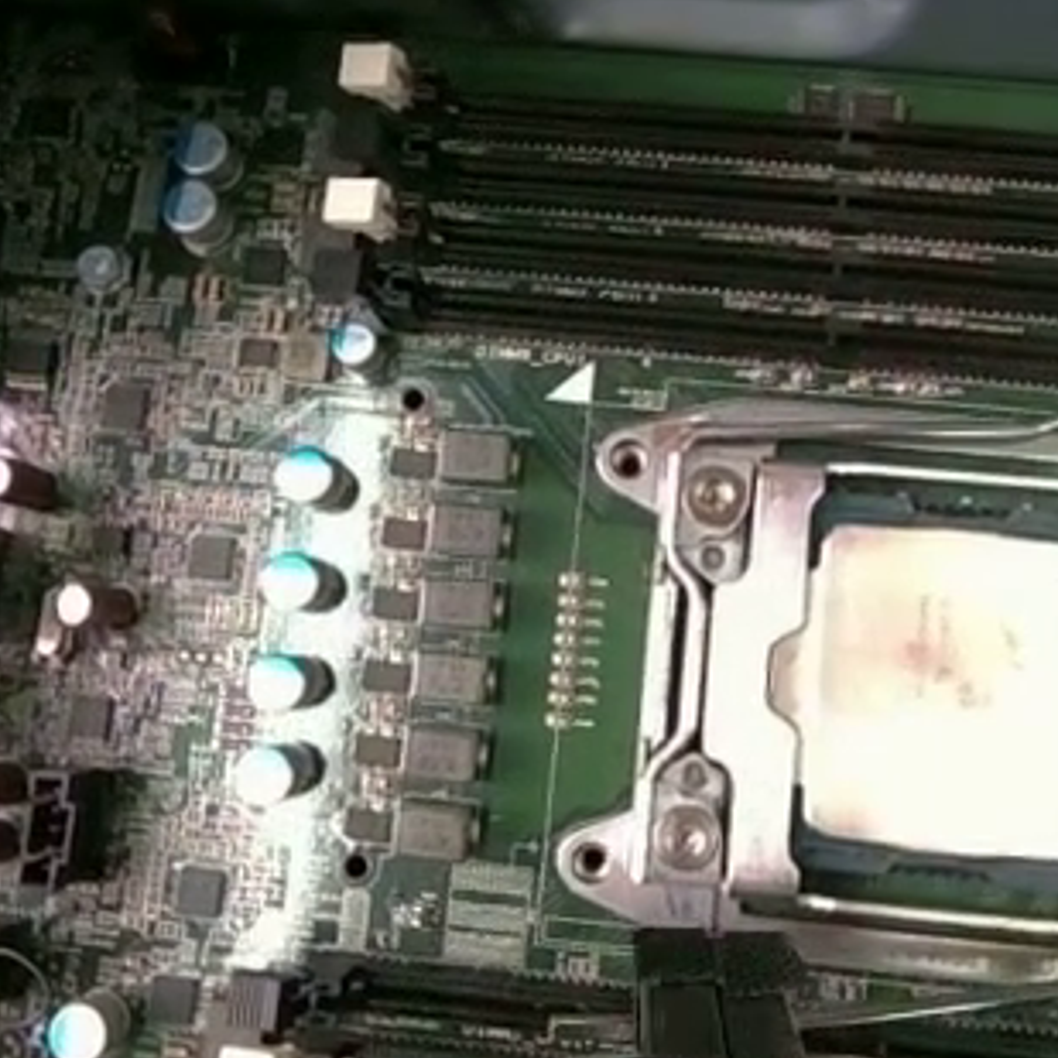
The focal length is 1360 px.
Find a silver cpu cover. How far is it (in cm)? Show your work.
Location: (960, 669)
Endpoints: (939, 972), (965, 421)
Size in the image = √((965 - 939)² + (972 - 421)²) = 552 px
Real size ≈ 7.5 cm
Depth = focal length × real size / size in the image = 1360 × 7.5 / 552 = 18.5 cm
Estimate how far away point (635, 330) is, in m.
0.197
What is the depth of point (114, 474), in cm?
19.9
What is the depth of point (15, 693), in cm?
19.3
